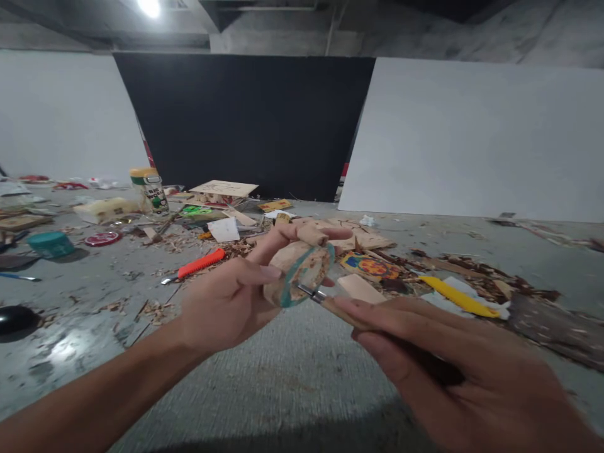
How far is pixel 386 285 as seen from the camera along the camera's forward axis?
40.1 cm

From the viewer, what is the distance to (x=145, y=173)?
488 mm

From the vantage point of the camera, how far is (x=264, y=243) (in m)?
0.144

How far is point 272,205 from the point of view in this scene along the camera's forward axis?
77.0 cm

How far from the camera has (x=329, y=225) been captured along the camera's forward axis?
63.3 centimetres

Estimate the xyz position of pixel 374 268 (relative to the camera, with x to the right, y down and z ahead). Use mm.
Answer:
(151, 119, 445)

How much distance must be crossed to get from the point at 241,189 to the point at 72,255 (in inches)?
21.07

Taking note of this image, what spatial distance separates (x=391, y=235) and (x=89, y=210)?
2.978 ft

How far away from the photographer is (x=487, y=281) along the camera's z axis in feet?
1.577

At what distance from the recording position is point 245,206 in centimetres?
79.1

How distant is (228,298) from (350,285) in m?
0.334

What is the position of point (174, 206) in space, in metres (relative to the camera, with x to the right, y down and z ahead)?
(-0.487, -0.100, 0.706)

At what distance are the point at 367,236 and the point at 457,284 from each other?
0.226m

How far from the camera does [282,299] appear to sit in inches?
5.15

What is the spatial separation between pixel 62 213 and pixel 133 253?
442 millimetres

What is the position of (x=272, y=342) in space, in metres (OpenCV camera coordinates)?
(-0.042, 0.216, 0.278)

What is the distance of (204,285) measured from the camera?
0.100m
